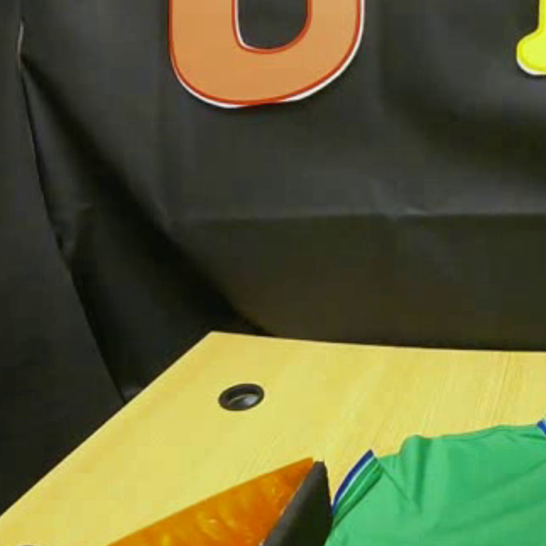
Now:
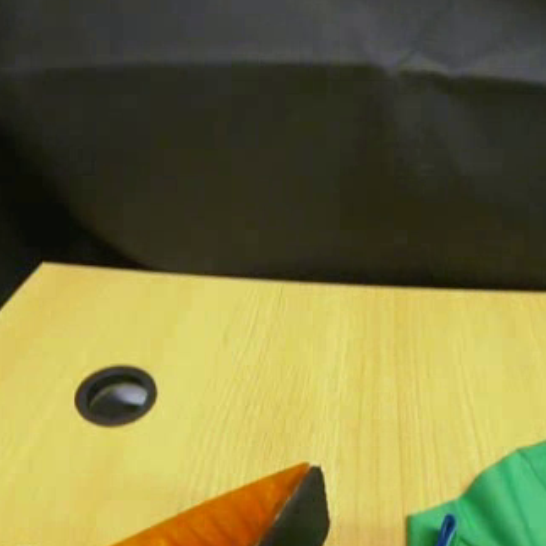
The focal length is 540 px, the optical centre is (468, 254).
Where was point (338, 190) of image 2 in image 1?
[377, 287]
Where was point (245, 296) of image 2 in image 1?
[327, 350]
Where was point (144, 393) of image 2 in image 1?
[256, 398]
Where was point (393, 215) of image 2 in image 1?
[411, 301]
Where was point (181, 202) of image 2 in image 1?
[289, 294]
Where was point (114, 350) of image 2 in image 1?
[244, 378]
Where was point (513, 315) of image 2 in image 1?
[487, 364]
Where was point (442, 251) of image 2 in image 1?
[445, 323]
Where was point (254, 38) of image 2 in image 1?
[315, 202]
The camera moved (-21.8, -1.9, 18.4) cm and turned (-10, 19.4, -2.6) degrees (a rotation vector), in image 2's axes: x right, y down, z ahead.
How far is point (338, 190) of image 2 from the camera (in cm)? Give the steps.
Same point in image 1: (377, 287)
Lens distortion: too large to triangulate
Depth by eye ≈ 36.8 cm
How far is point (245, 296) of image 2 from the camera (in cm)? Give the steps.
Same point in image 1: (327, 350)
Lens distortion: too large to triangulate
Depth by eye ≈ 37.2 cm
